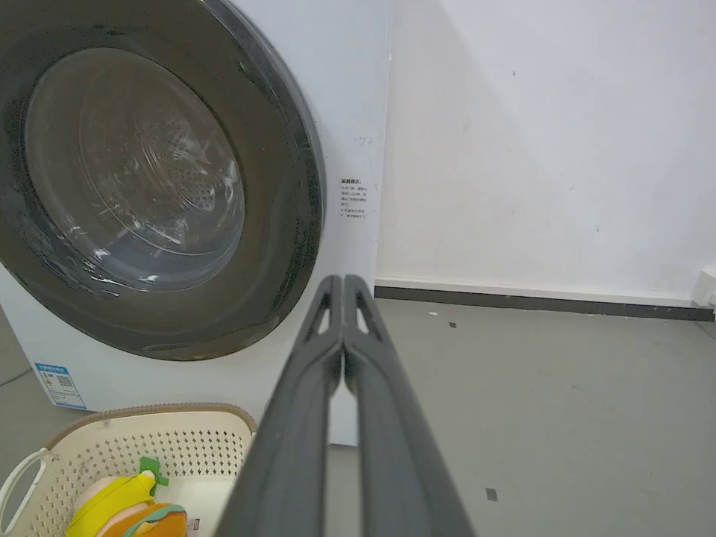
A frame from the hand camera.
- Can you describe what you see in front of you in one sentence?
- A white front-loading washing machine stands on a grey floor by a white wall, with a cream basket holding colourful soft-looking items in front of it and my gripper pointing forward.
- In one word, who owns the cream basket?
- Unknown.
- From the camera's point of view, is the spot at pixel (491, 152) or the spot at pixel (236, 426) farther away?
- the spot at pixel (491, 152)
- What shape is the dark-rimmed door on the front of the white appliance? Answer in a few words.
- Round, like a circle.
